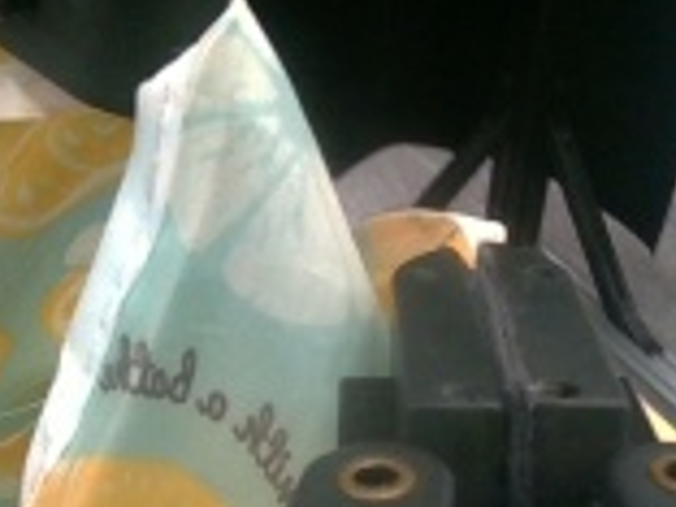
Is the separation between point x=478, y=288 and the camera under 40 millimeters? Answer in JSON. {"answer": false}
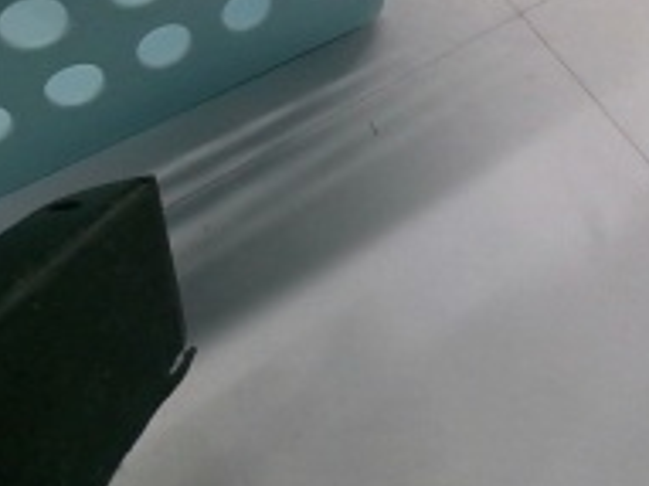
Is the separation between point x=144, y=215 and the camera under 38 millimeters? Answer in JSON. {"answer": false}
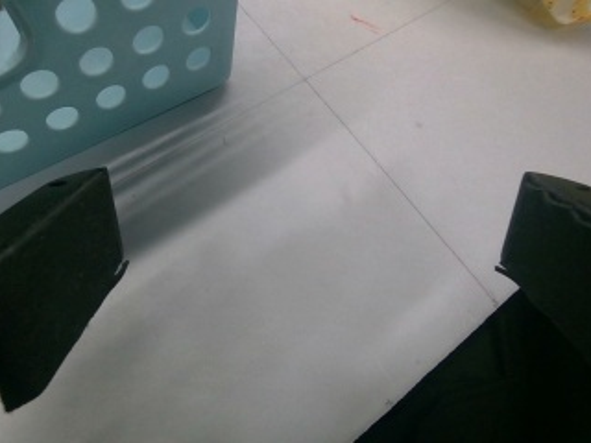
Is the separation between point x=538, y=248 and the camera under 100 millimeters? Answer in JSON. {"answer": true}
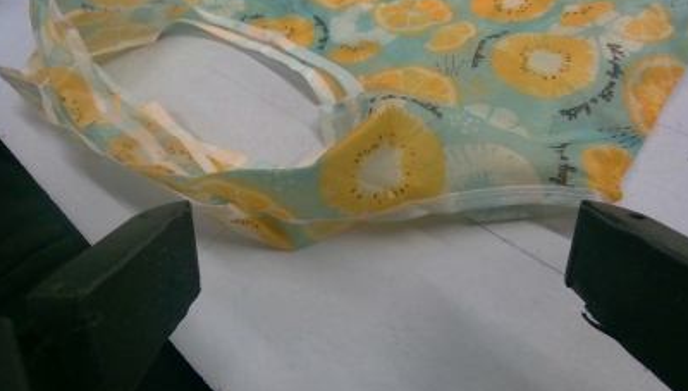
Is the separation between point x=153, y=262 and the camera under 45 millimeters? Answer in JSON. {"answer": false}
